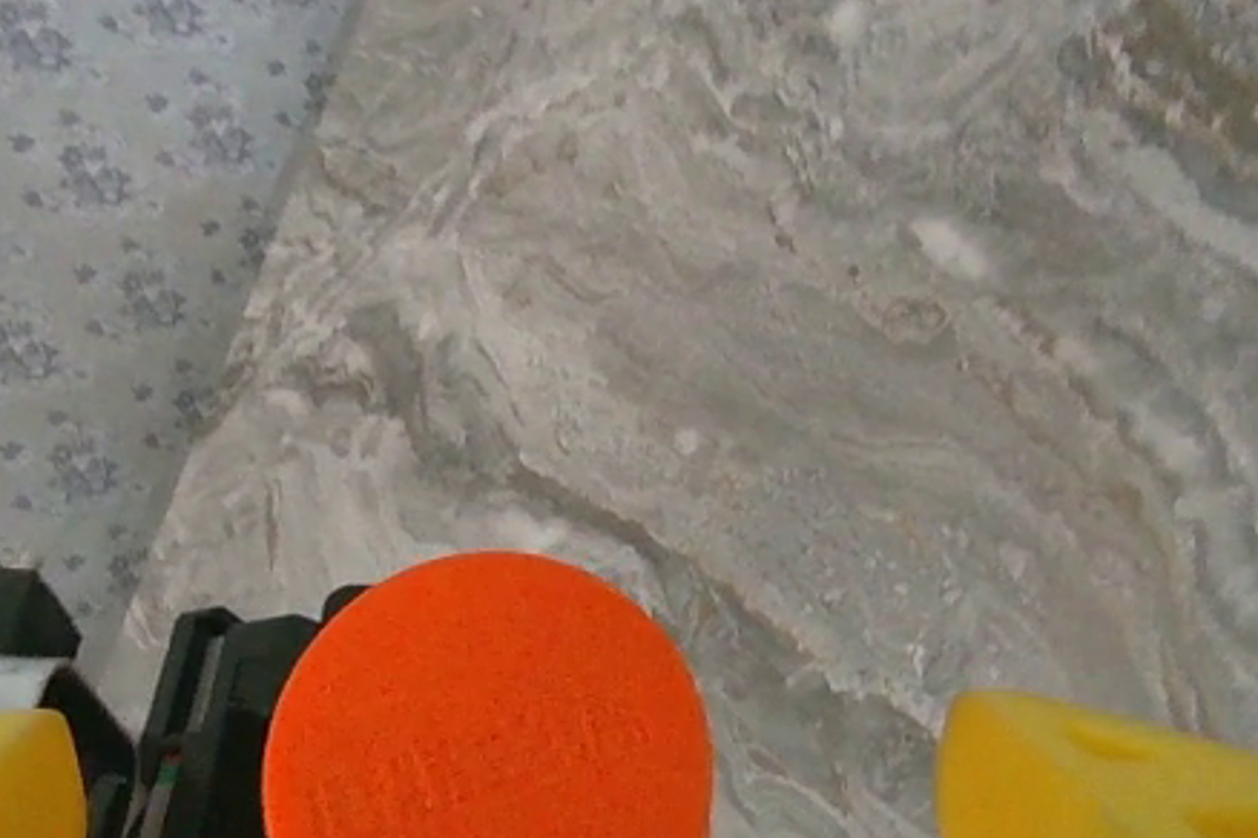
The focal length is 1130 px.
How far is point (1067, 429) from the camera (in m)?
0.320
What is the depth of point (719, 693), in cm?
37.0
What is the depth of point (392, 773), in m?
0.120
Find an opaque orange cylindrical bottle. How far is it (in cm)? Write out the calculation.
Position in the image: (486, 773)
Opposite edges: (265, 784), (710, 784)
Apparent size = 710 - 265 = 445 px
Physical size ≈ 4.8 cm
Distance = focal length × physical size / apparent size = 1130 × 4.8 / 445 = 12.2 cm
